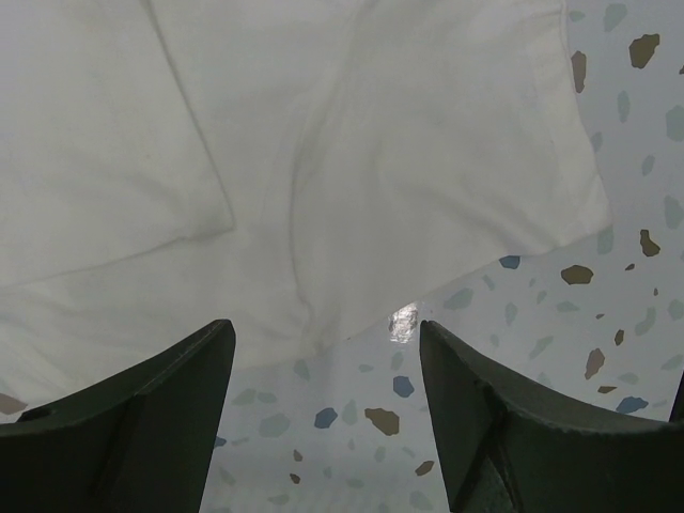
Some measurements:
the spot at pixel x=468, y=453 camera distance:
9.3 cm.
measured distance the spot at pixel x=79, y=288 to the spot at pixel x=224, y=88:
13.2 cm.
viewer distance to the spot at pixel x=394, y=328:
24.6 cm.
